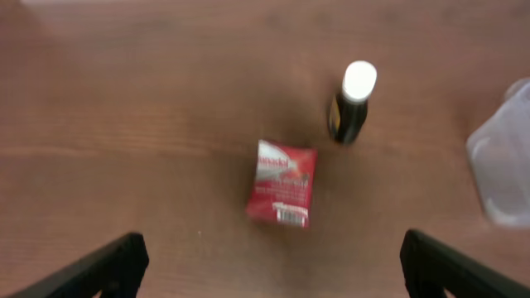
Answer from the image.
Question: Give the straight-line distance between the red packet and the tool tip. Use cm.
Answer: The gap is 19 centimetres.

